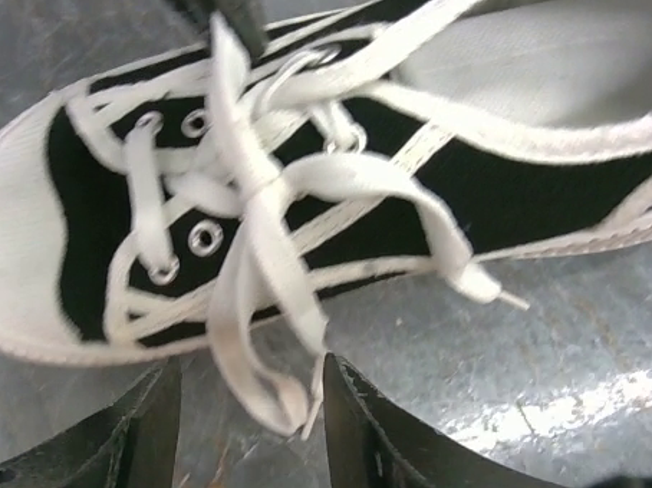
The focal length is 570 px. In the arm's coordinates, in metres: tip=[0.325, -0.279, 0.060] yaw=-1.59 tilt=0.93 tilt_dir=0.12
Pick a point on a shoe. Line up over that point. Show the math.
Shoe: pixel (555, 94)
Where the gripper would land: (259, 367)
Gap right in the picture ≈ 0.083 m
Gap up in the picture ≈ 0.076 m
Picture right, in the arm's axes = (cos(yaw), sin(yaw)) = (cos(-1.59), sin(-1.59)) = (-0.019, -1.000)
Picture up, in the arm's axes = (-sin(yaw), cos(yaw)) = (1.000, -0.019)
Move = gap right * picture right + gap up * picture up = 0.083 * (-0.019, -1.000) + 0.076 * (1.000, -0.019) = (0.074, -0.084) m
Target = tip + move = (0.325, -0.279) + (0.074, -0.084) = (0.399, -0.363) m
Length of the move = sqrt(0.074^2 + (-0.084)^2) = 0.112 m
Already lined up (within 0.02 m)? 0.112 >= 0.02, so no
